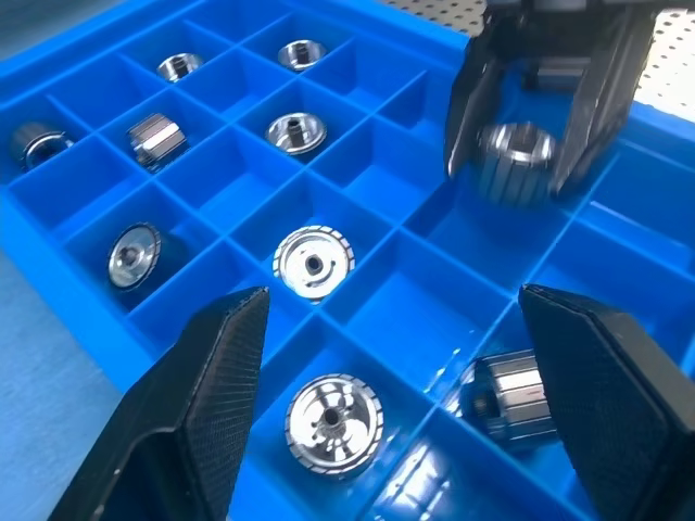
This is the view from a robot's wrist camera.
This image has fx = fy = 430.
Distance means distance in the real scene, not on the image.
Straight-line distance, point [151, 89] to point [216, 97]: 39 millimeters.
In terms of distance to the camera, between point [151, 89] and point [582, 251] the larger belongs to point [151, 89].
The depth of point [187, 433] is 59 millimeters.
